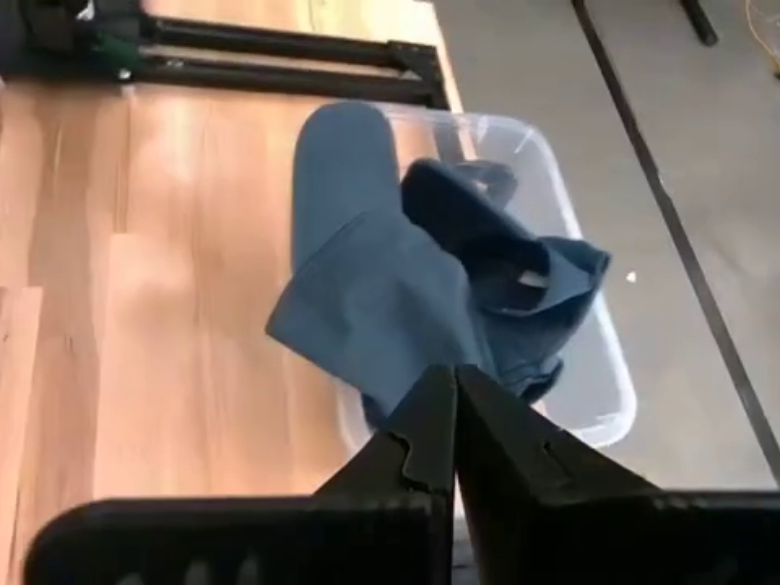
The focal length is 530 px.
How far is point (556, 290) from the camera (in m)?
0.335
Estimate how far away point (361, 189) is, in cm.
31.3
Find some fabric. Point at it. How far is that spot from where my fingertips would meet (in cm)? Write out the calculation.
Where the fingertips would meet: at (459, 382), depth ~ 10.9 cm
Fabric: at (426, 286), depth ~ 28.8 cm
Ahead = object depth - fingertip depth = 28.8 - 10.9 = 17.9 cm
Right of the fingertips ~ -0.1 cm
Down from the fingertips ~ -2.2 cm
Distance = sqrt(ahead**2 + right**2 + down**2) = sqrt(17.9**2 + (-0.1)**2 + (-2.2)**2) = 18.0 cm
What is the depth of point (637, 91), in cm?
223.7
